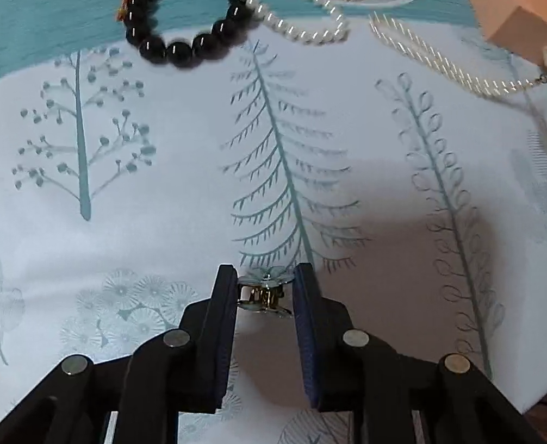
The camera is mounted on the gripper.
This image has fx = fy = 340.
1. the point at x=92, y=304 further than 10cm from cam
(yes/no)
yes
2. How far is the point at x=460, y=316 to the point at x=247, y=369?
11.4cm
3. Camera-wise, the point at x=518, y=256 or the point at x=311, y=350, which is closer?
The point at x=311, y=350.
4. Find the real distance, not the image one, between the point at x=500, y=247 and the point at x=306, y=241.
It comes to 12.3cm.
